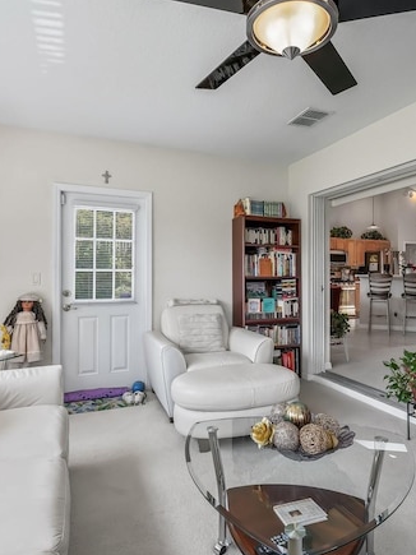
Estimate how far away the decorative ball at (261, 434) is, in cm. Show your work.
Opposite edges: (262, 417), (262, 447)
Physical span ≈ 12.8 cm
Span in pixels = 447 - 417 = 30 px
Focal length ≈ 380 px
Distance from the camera = focal length · physical span / span in pixels = 380 · 12.8 / 30 = 162.1 cm
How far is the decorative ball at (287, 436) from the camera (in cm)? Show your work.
Opposite edges: (285, 421), (285, 451)
Physical span ≈ 12.3 cm
Span in pixels = 451 - 421 = 30 px
Distance from the camera = focal length · physical span / span in pixels = 380 · 12.3 / 30 = 155.8 cm
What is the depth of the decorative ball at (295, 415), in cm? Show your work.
Opposite edges: (284, 414), (310, 414)
Physical span ≈ 11.6 cm
Span in pixels = 310 - 284 = 26 px
Distance from the camera = focal length · physical span / span in pixels = 380 · 11.6 / 26 = 169.5 cm
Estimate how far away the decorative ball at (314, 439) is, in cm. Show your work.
Opposite edges: (310, 423), (310, 455)
Physical span ≈ 13.2 cm
Span in pixels = 455 - 423 = 32 px
Distance from the camera = focal length · physical span / span in pixels = 380 · 13.2 / 32 = 156.8 cm
